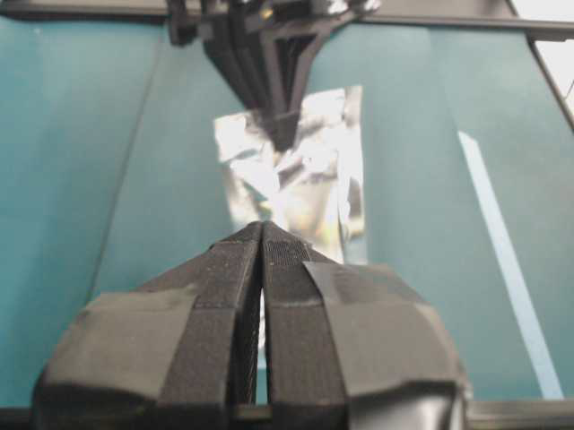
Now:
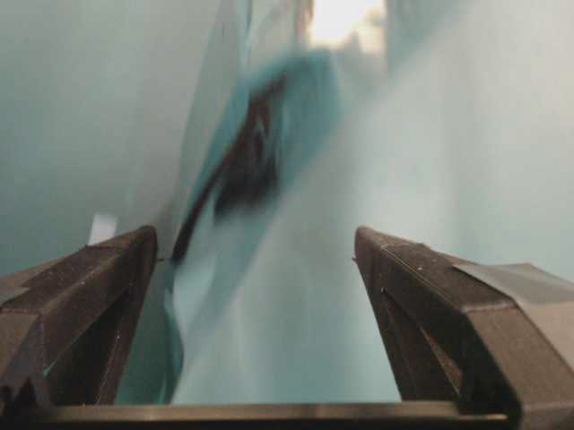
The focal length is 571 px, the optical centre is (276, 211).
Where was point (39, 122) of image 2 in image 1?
[174, 221]
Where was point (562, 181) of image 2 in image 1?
[422, 210]
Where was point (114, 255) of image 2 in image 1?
on the gripper
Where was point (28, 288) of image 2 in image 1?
on the gripper
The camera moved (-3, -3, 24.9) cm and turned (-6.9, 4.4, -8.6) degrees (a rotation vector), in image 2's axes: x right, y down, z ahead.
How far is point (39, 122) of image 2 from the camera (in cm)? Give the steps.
Match in image 1: (174, 221)
Lens distortion: small
With the camera's turn undone = (174, 221) rotated by (6.9, -4.4, 8.6) degrees = (132, 133)
Disparity in x = 132 − 39 = 93 px
Pixels from centre = 132 − 276 = -144 px
Depth = (focal length × move right − pixels from centre × move ahead) ÷ disparity = (571 × (-3) − (-144) × 24.9) ÷ 93 = (-1713 − (-3585.6)) ÷ 93 = 1872.6 ÷ 93 = 20.1 cm
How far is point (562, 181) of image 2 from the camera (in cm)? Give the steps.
Match in image 1: (422, 210)
Lens distortion: small
With the camera's turn undone = (422, 210) rotated by (6.9, -4.4, 8.6) degrees = (380, 160)
Disparity in x = 380 − 562 = -182 px
Pixels from centre = 380 − 276 = 104 px
Depth = (focal length × move right − pixels from centre × move ahead) ÷ disparity = (571 × (-3) − 104 × 24.9) ÷ (-182) = (-1713 − 2589.6) ÷ (-182) = -4302.6 ÷ (-182) = 23.6 cm
